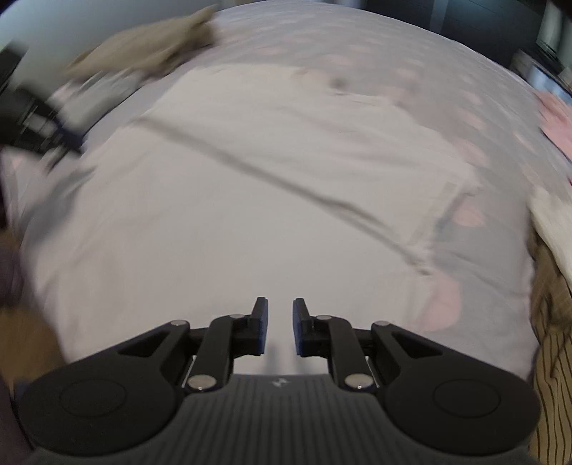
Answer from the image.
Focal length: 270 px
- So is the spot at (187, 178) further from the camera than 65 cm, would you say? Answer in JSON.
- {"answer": false}
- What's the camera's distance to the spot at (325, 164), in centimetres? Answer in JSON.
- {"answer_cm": 29.2}
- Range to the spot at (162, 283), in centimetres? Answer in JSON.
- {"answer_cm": 23.0}
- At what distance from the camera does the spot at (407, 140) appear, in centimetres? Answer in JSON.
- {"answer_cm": 34.2}
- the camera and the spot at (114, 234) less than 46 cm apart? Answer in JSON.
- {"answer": true}
